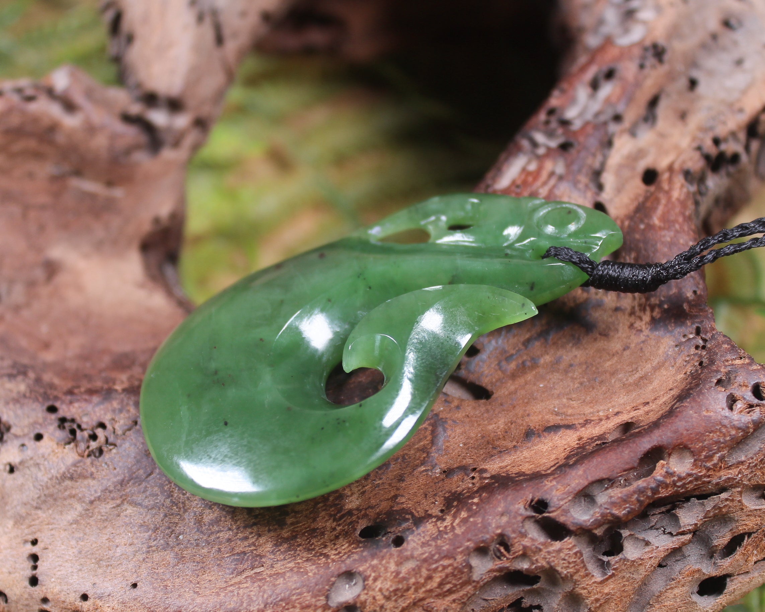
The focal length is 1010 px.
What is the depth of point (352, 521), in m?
0.105
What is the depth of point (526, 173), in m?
0.128
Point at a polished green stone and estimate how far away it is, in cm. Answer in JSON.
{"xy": [355, 320], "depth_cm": 11.0}
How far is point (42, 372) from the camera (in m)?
0.121
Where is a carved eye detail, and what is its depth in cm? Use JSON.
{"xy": [559, 219], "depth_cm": 11.2}
